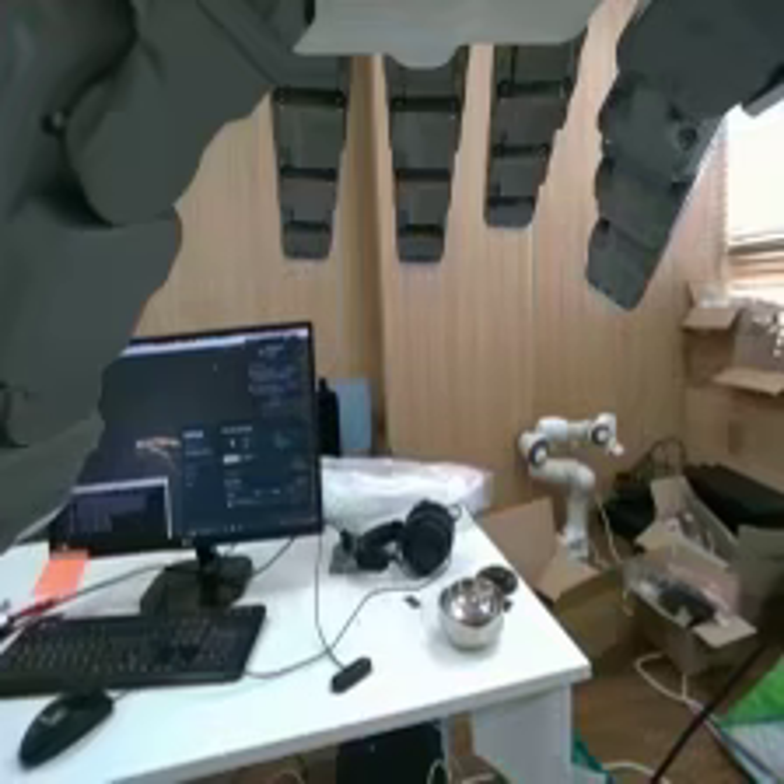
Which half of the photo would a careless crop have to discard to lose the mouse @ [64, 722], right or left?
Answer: left
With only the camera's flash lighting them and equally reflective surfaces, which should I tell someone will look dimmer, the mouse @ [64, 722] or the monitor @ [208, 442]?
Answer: the monitor
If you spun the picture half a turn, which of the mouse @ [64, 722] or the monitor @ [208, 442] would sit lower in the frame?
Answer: the monitor
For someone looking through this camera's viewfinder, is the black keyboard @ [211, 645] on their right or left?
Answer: left
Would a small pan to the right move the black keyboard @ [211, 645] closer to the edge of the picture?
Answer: yes
